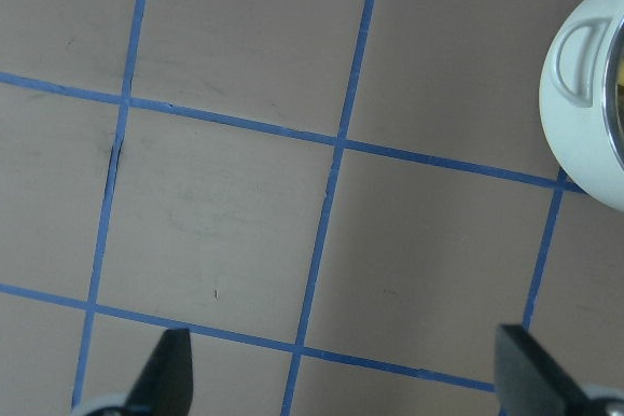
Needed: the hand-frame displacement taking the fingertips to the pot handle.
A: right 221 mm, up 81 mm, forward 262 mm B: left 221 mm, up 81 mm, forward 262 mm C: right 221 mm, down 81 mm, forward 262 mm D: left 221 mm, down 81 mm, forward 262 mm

A

